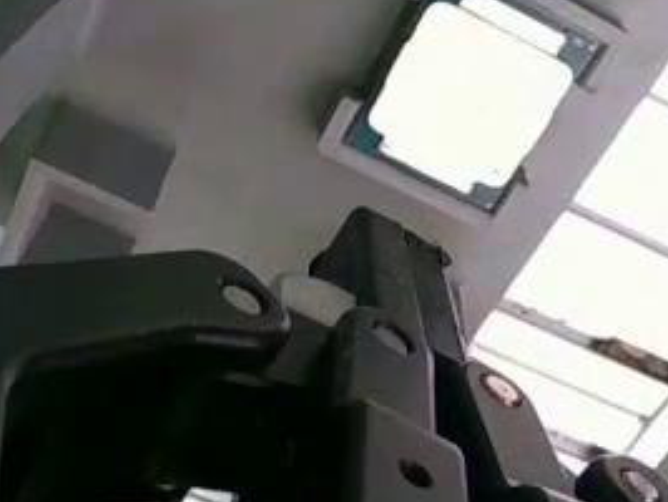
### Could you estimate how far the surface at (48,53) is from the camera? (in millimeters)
About 230 millimeters

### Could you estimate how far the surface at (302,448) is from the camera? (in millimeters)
About 105 millimeters

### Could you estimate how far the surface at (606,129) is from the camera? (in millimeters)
About 282 millimeters

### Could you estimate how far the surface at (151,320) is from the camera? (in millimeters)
About 100 millimeters

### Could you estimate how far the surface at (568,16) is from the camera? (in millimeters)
About 256 millimeters

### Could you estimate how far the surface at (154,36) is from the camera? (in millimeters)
About 272 millimeters

